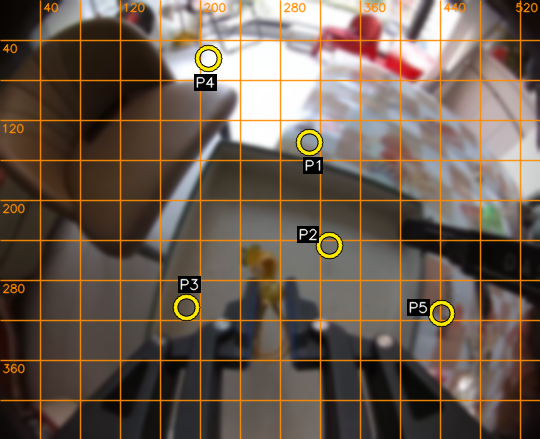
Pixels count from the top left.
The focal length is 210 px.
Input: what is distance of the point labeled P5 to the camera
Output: about 17.3 cm
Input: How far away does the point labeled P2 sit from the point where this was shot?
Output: about 18.4 cm
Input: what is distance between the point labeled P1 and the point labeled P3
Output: about 21.6 cm
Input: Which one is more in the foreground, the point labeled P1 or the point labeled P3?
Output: the point labeled P3
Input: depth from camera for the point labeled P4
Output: about 118.3 cm
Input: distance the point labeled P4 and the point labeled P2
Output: about 179.7 cm
